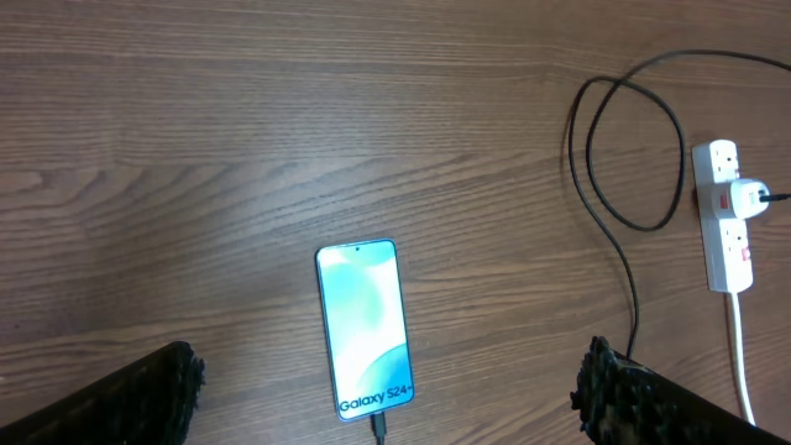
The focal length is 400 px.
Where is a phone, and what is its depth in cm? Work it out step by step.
Position in the image: (359, 265)
Opposite edges: (354, 242), (377, 412)
Apparent span = sqrt((377 - 354)^2 + (412 - 242)^2) = 172 px
Actual span ≈ 15.8 cm
Distance = focal length * actual span / apparent span = 400 * 15.8 / 172 = 36.7 cm
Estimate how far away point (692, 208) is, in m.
0.549
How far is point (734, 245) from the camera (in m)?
0.538
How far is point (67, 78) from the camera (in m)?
0.302
